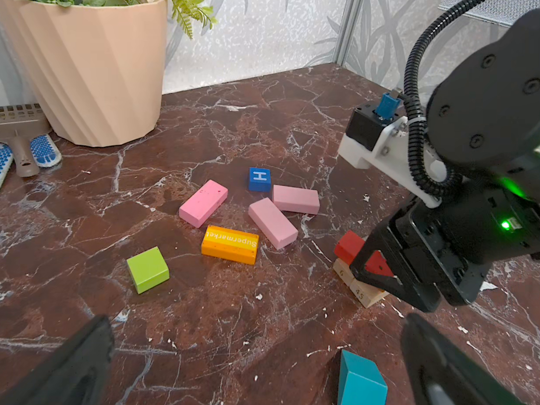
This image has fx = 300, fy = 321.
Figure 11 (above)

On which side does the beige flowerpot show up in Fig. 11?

left

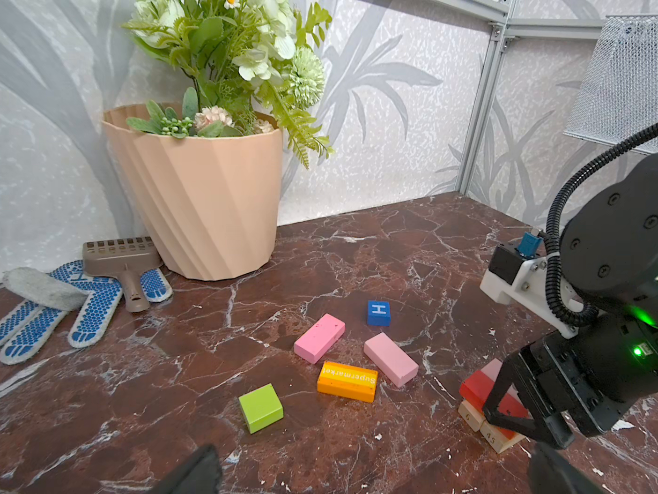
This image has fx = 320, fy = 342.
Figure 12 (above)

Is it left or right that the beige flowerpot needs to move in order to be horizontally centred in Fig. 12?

right

